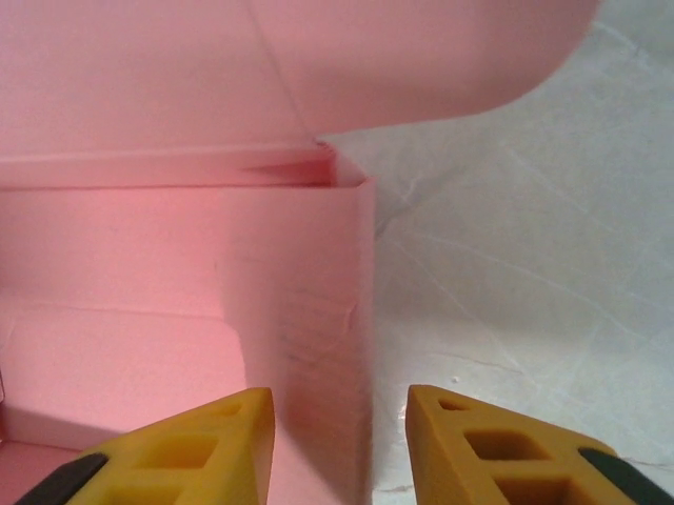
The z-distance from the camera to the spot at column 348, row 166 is 11.6 centimetres.
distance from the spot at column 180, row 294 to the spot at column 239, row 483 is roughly 7.9 centimetres
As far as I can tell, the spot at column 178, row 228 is 13.0 centimetres from the camera.
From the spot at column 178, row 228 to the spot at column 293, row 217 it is 3.8 centimetres.
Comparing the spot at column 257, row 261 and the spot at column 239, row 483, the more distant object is the spot at column 257, row 261.
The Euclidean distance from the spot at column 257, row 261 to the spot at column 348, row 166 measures 3.9 centimetres.
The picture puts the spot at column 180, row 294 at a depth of 13.3 centimetres.
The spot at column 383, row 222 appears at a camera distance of 11.7 centimetres.
